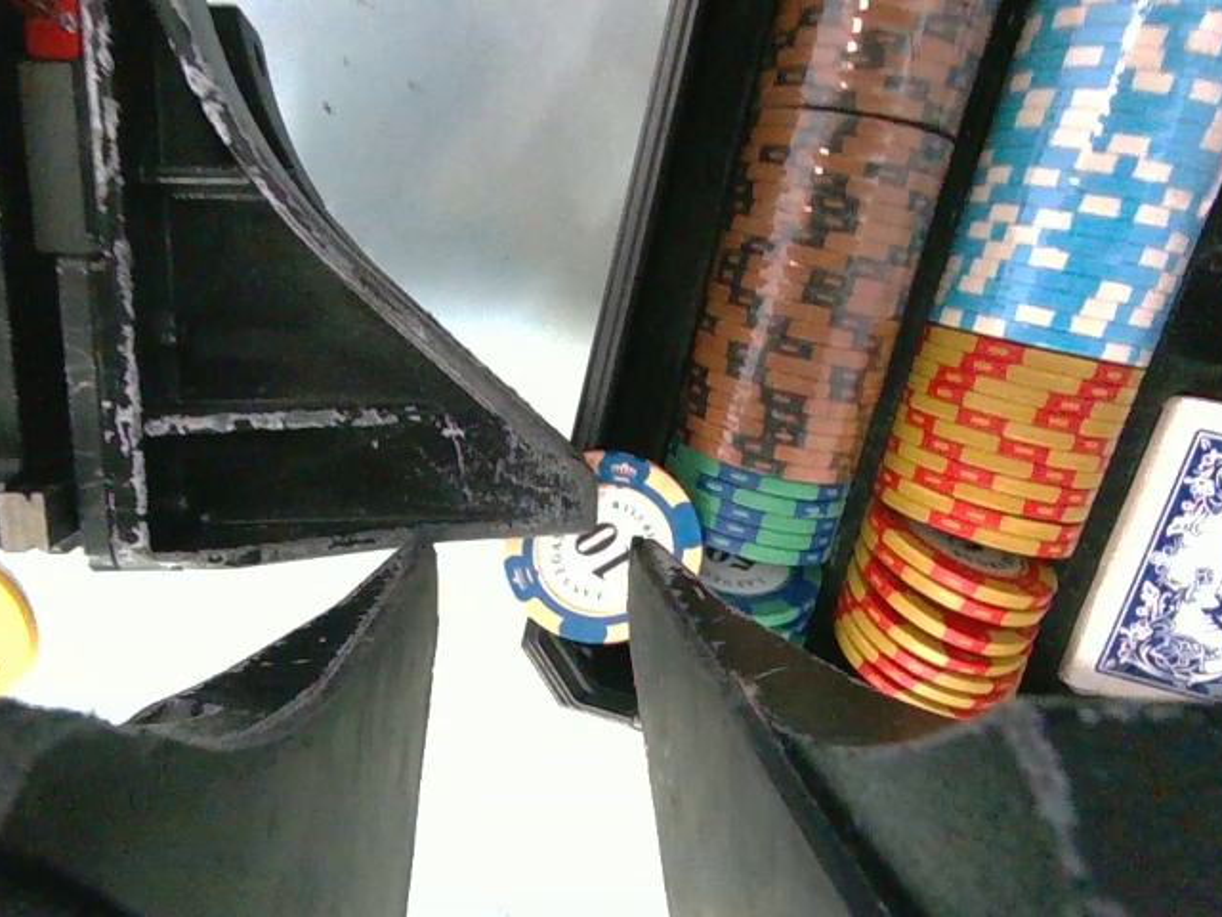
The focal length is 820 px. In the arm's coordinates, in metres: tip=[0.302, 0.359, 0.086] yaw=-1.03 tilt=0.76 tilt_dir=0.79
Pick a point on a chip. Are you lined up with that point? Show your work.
Chip: pixel (569, 568)
Where the gripper would land if lowered vertically: (593, 486)
Error right in the image: about 0.004 m
Error up in the image: about -0.006 m
Image right, in the arm's axes = (cos(yaw), sin(yaw)) = (cos(-1.03), sin(-1.03)) = (0.515, -0.857)
Image up, in the arm's axes = (-sin(yaw), cos(yaw)) = (0.857, 0.515)
Move = error right * image right + error up * image up = 0.004 * (0.515, -0.857) + (-0.006) * (0.857, 0.515) = (-0.003, -0.007) m
Target = tip + move = (0.302, 0.359) + (-0.003, -0.007) = (0.299, 0.352) m
Length of the move = sqrt((-0.003)^2 + (-0.007)^2) = 0.008 m
Lined up (within 0.02 m)? 0.008 < 0.02, so yes
